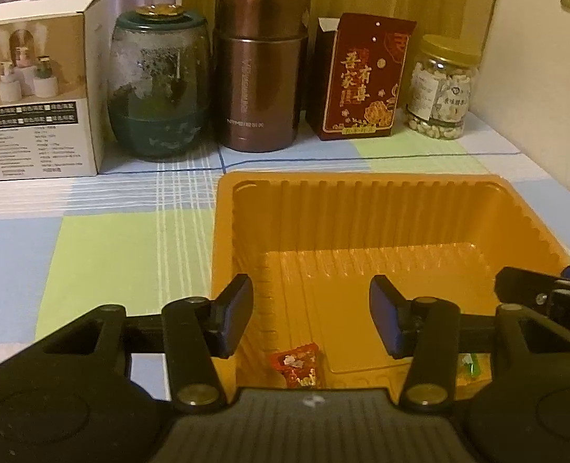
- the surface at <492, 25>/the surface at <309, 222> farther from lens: surface at <492, 25>
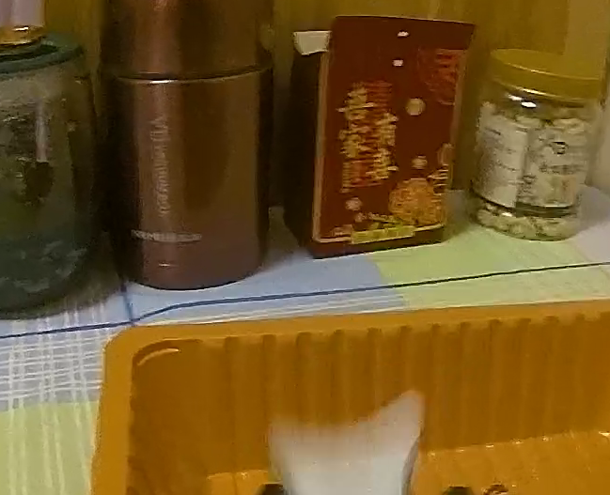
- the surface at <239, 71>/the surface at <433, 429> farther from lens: surface at <239, 71>
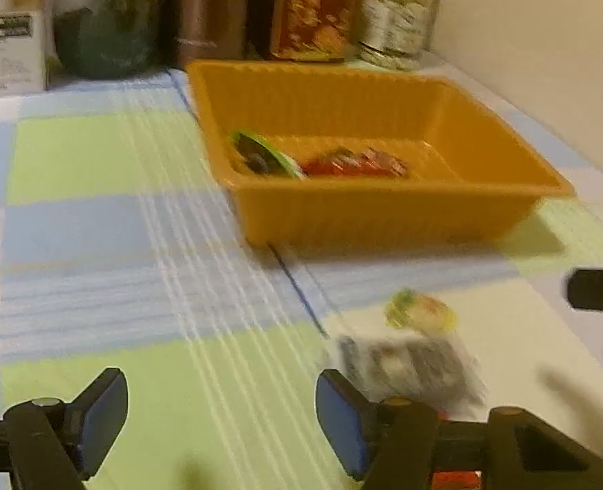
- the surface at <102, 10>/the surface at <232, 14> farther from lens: surface at <232, 14>
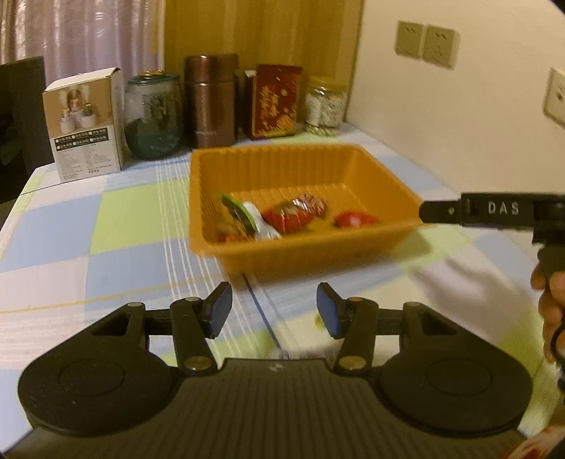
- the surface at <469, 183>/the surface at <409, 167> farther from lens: surface at <409, 167>
